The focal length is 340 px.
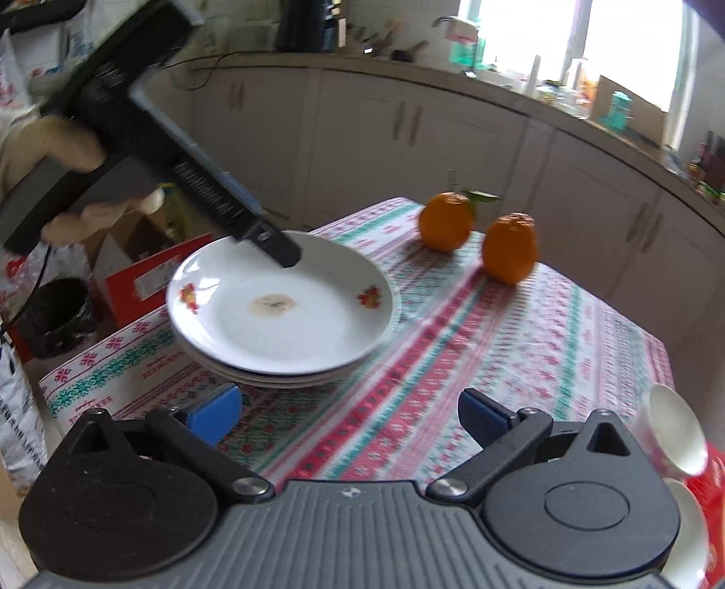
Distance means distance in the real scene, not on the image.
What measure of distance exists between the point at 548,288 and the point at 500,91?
68.7 cm

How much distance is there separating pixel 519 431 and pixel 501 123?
3.354 feet

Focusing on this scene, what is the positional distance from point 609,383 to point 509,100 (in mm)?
835

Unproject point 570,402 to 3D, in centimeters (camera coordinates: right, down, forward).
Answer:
(21.2, 8.7, 27.0)

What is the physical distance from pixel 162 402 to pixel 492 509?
0.23m

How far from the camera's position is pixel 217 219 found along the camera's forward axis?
154mm

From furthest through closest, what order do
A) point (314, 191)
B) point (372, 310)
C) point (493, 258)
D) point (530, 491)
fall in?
point (314, 191)
point (493, 258)
point (372, 310)
point (530, 491)

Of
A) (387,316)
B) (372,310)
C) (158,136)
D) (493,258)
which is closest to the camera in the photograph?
(158,136)

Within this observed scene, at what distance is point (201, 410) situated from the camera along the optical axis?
0.10 meters

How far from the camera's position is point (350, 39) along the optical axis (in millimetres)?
1154

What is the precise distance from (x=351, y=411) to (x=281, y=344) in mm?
73

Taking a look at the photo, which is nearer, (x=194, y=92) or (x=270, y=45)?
(x=270, y=45)

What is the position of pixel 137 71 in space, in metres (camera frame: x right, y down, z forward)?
(-0.103, -0.115, 0.105)

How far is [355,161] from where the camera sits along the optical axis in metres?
1.15

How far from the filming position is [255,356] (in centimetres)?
23.4

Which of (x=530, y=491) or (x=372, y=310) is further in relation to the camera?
(x=372, y=310)

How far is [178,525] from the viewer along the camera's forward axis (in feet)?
0.13

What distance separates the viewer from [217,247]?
288 millimetres

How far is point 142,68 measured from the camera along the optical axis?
4.16 inches

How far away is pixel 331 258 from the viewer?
1.051ft

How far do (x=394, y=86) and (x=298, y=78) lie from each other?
410 mm

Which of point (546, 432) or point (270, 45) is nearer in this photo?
point (546, 432)

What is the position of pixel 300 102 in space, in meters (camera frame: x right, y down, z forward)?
(-0.202, -0.817, 1.123)
